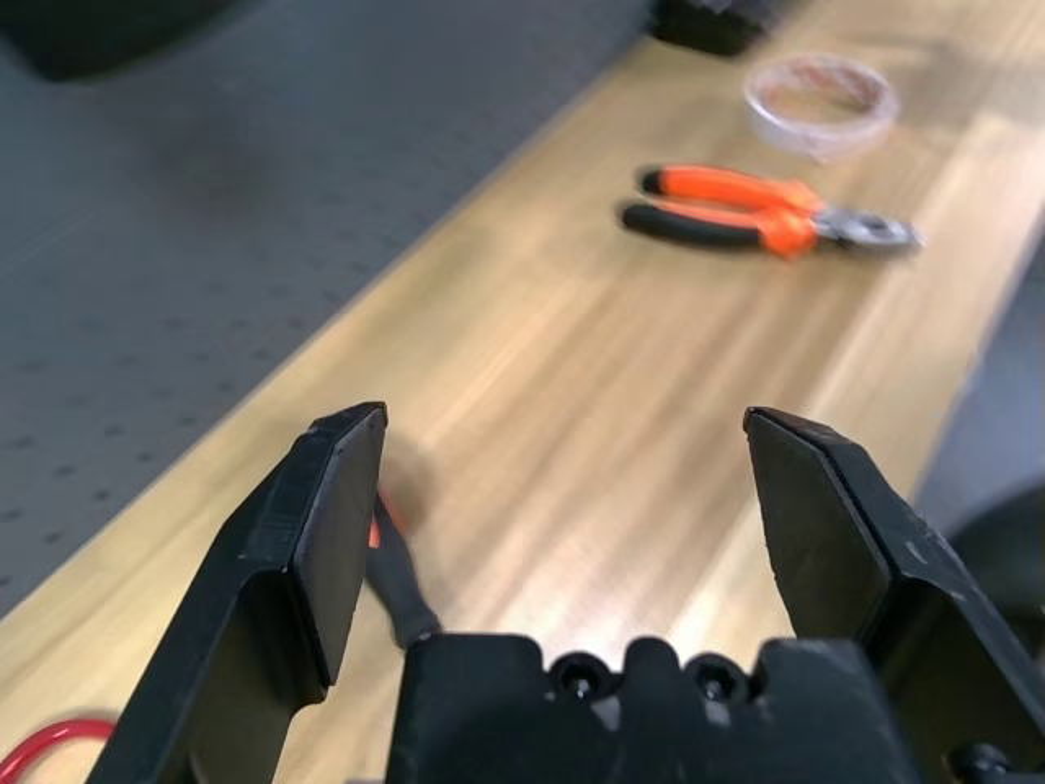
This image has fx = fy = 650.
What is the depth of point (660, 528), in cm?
26.8
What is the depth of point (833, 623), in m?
0.088
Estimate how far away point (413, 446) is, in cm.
30.4
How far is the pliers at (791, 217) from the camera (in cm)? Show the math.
True span ≈ 13.8 cm
Edges: (659, 199), (918, 236)
Span in the image = sqrt((918 - 659)^2 + (236 - 199)^2) = 262 px
Depth = focal length * true span / span in the image = 650 * 13.8 / 262 = 34.2 cm
